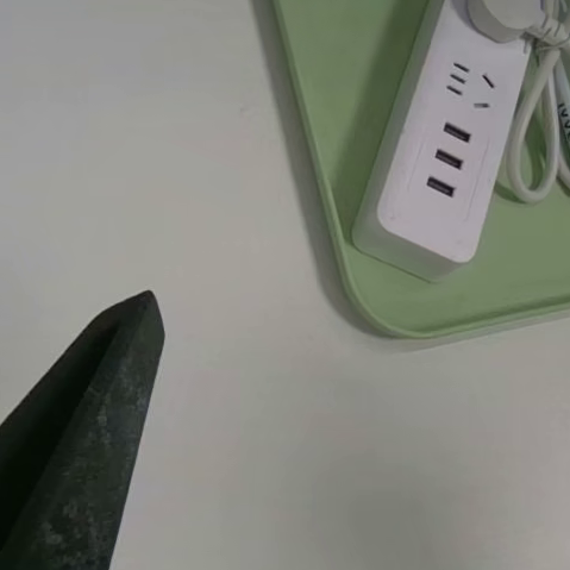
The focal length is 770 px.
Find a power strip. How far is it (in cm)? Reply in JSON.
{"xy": [421, 217], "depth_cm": 32.3}
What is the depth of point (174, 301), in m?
0.310
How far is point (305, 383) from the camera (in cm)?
32.4
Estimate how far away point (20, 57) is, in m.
0.304
